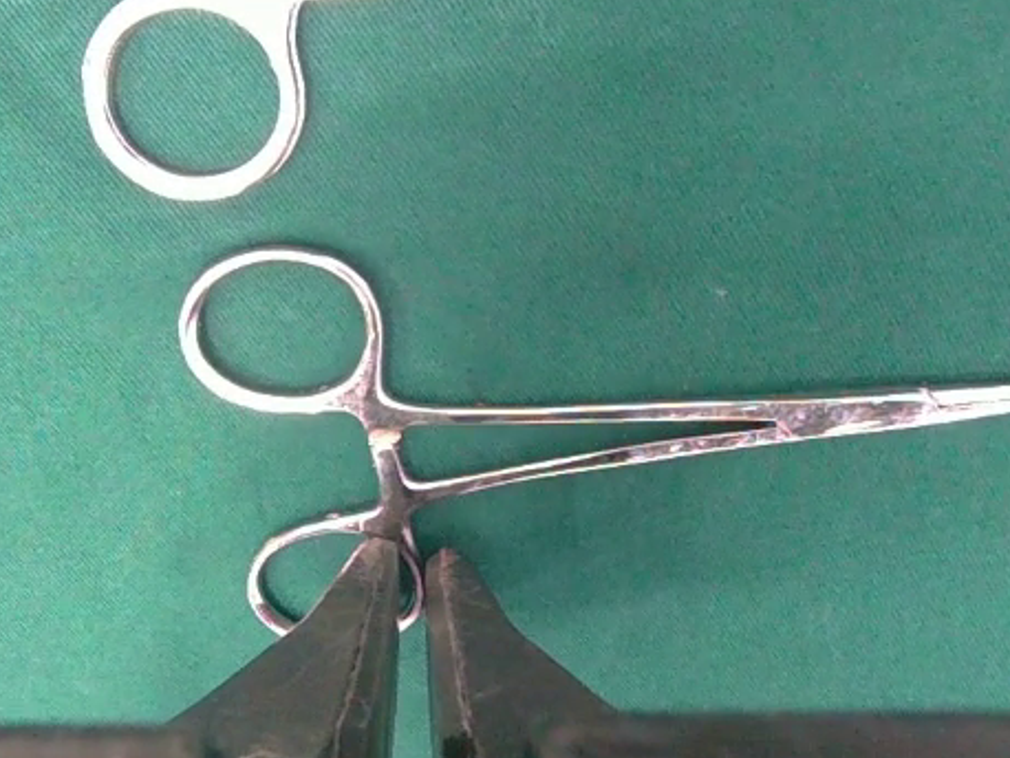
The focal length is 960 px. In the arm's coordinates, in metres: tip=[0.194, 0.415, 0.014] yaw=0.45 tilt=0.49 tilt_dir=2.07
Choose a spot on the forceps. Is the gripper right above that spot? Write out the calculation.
Forceps: at (850, 417)
Where the gripper would land: (408, 570)
Error right in the picture ≈ 0.062 m
Error up in the picture ≈ 0.028 m
Picture right, in the arm's axes = (cos(yaw), sin(yaw)) = (cos(0.45), sin(0.45)) = (0.900, 0.435)
Picture up, in the arm's axes = (-sin(yaw), cos(yaw)) = (-0.435, 0.900)
Move = error right · picture right + error up · picture up = 0.062 · (0.900, 0.435) + 0.028 · (-0.435, 0.900) = (0.044, 0.052) m
Goal = tip + move = (0.194, 0.415) + (0.044, 0.052) = (0.238, 0.467) m
Distance to move = √(0.044² + 0.052²) = 0.068 m
Lined up (within 0.02 m)? 0.068 ≥ 0.02, so no
